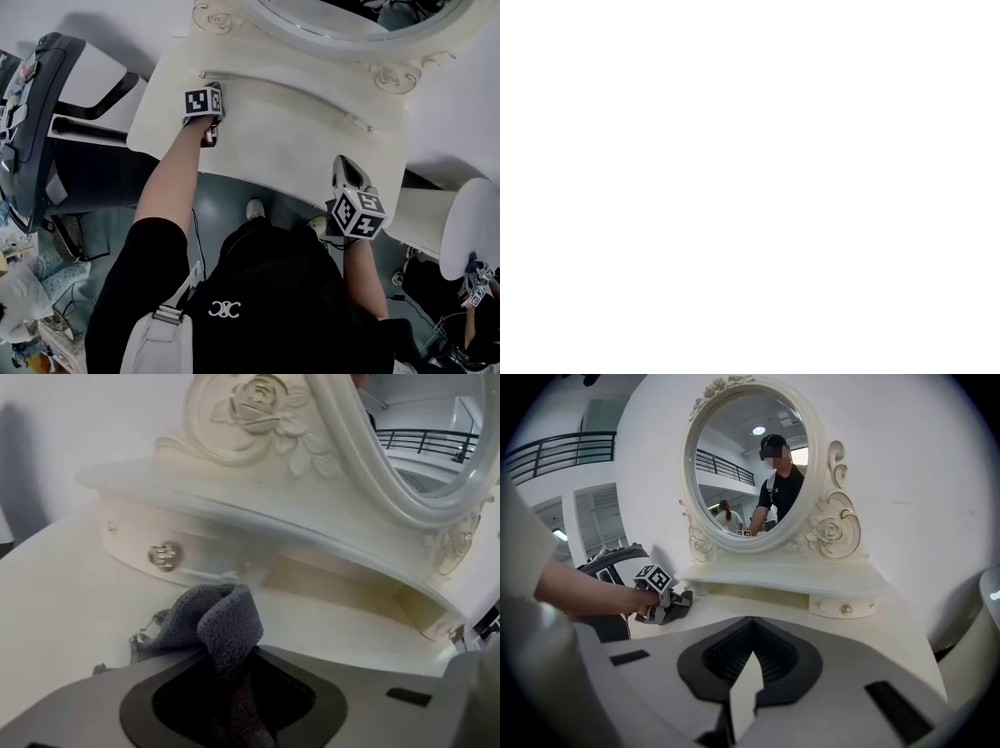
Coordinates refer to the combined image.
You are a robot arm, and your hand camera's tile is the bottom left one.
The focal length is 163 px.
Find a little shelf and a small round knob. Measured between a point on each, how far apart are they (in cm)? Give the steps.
Little shelf: pixel (241, 504), depth ≈ 10.2 cm
Small round knob: pixel (165, 554), depth ≈ 12.1 cm
Difference across the image ≈ 6.5 cm
Depth difference = 12.1 - 10.2 = 1.9 cm
Straight-line distance = sqrt(difference across the image^2 + depth difference^2) = sqrt(6.5^2 + 1.9^2) = 6.8 cm
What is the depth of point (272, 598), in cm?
17.6
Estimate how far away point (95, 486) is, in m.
0.095
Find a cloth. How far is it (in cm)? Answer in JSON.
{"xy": [222, 620], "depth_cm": 8.8}
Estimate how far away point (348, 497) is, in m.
0.189
